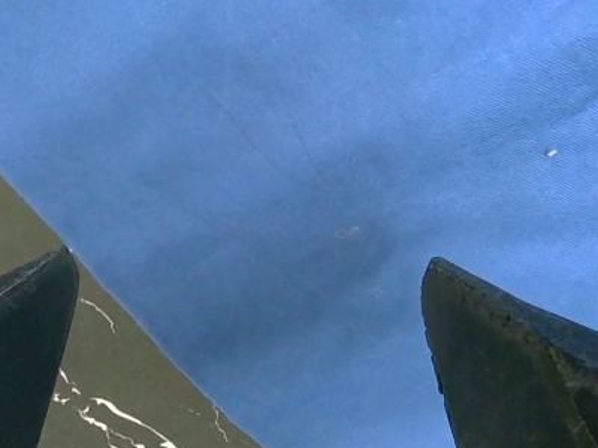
The straight-line distance between the gripper tips and the cloth at (x=281, y=70) is 5.2 cm.
